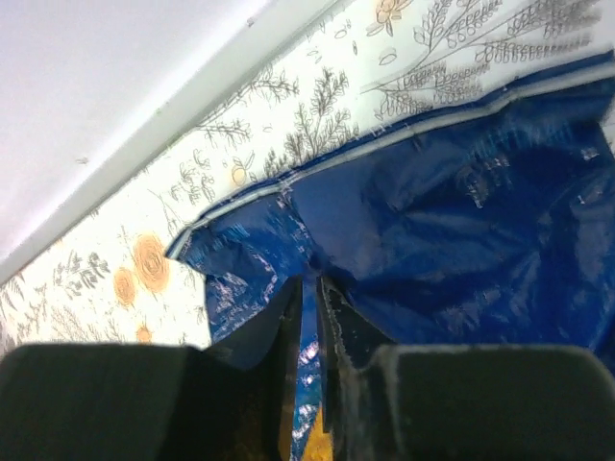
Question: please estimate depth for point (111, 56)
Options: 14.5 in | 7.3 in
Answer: 7.3 in

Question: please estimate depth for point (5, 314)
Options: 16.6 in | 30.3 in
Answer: 16.6 in

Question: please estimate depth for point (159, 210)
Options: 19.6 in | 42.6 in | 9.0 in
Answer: 9.0 in

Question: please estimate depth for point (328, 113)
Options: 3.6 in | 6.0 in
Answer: 6.0 in

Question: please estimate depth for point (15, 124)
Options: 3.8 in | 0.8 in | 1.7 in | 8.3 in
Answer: 8.3 in

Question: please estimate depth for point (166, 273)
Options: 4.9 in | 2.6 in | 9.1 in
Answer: 9.1 in

